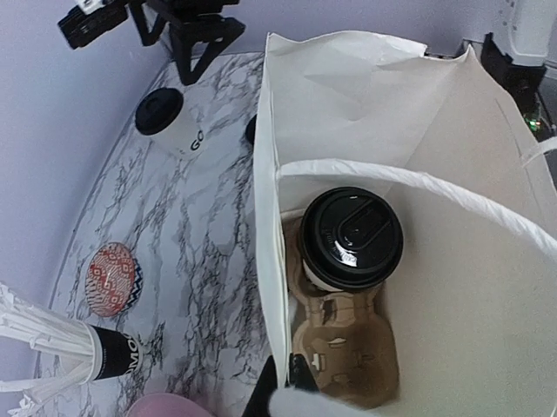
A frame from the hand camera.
delta depth pixel (x=222, y=132) vs pixel (x=222, y=352)? (Unit: millimeters) Answer: 145 mm
Between pixel (x=154, y=272) and pixel (x=58, y=181), which is at greater depth? Answer: pixel (x=58, y=181)
what is distance of pixel (x=122, y=230) to the camera
(Unit: millimeters) Answer: 483 mm
Let me know the depth of pixel (x=119, y=67). (Unit: millimeters) Answer: 572 mm
Check whether the distance from the camera to pixel (x=258, y=69) exceeds 200 mm. Write 1 for yes and 0 for no. Answer: 1
Estimate the real-world distance between pixel (x=154, y=272) and pixel (x=222, y=352). (Unit: millimeters) Answer: 171 mm
Can you measure pixel (x=258, y=69) to pixel (x=119, y=67)? (Unit: millimeters) Answer: 351 mm
what's the real distance pixel (x=122, y=230) to pixel (x=222, y=132)
(Unit: millimeters) Answer: 257 mm
